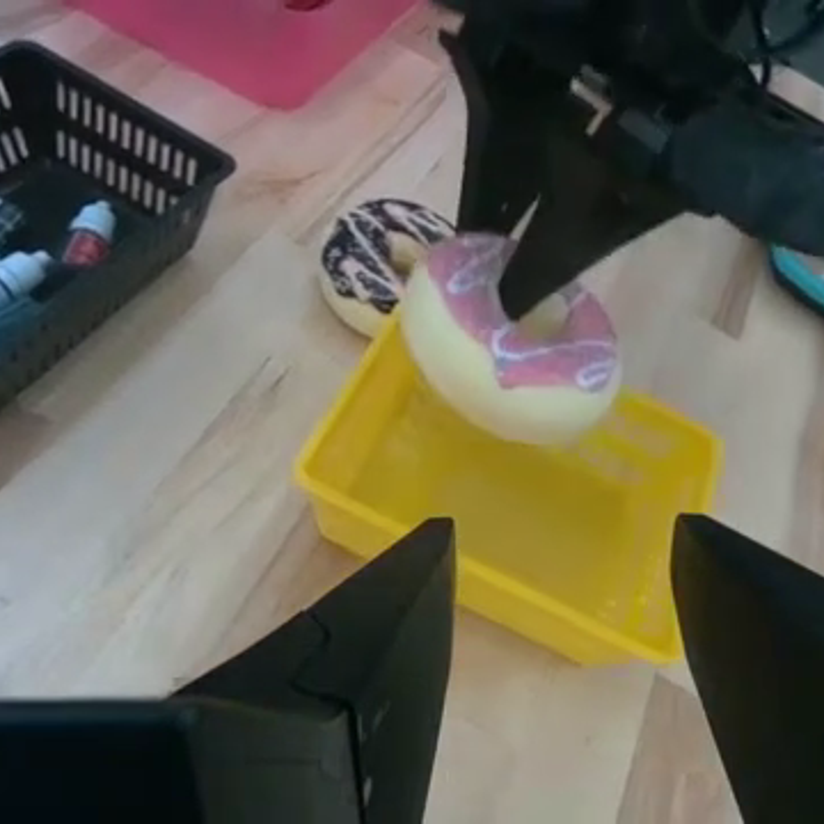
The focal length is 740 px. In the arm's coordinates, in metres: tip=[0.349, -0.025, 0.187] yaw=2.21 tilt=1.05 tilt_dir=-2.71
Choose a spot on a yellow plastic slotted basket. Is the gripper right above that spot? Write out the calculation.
Yellow plastic slotted basket: pixel (564, 513)
Going straight down, the gripper lands at: (354, 804)
Offset right in the image ≈ 0.082 m
Offset up in the image ≈ 0.127 m
Image right, in the arm's axes = (cos(yaw), sin(yaw)) = (cos(2.21), sin(2.21)) = (-0.597, 0.803)
Image up, in the arm's axes = (-sin(yaw), cos(yaw)) = (-0.803, -0.597)
Move = offset right × image right + offset up × image up = 0.082 × (-0.597, 0.803) + 0.127 × (-0.803, -0.597) = (-0.151, -0.010) m
Target = tip + move = (0.349, -0.025) + (-0.151, -0.010) = (0.198, -0.035) m
Distance to move = √((-0.151)² + (-0.010)²) = 0.151 m
Lined up (within 0.02 m)? 0.151 ≥ 0.02, so no
